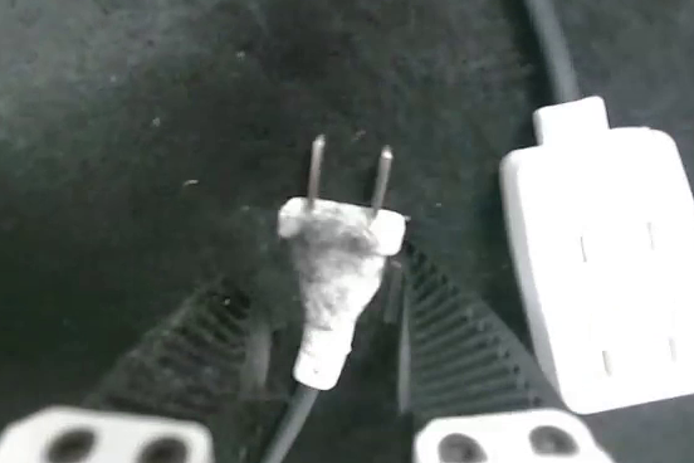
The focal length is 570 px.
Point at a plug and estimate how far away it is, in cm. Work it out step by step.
Position in the image: (336, 247)
Endpoints: (278, 233), (380, 282)
Apparent span = √((380 − 278)² + (282 − 233)²) = 113 px
True span ≈ 2.3 cm
Depth = focal length × true span / apparent span = 570 × 2.3 / 113 = 11.6 cm
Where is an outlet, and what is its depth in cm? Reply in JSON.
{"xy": [614, 257], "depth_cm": 10.2}
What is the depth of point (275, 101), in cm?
11.4
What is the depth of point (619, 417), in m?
0.133
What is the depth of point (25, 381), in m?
0.129
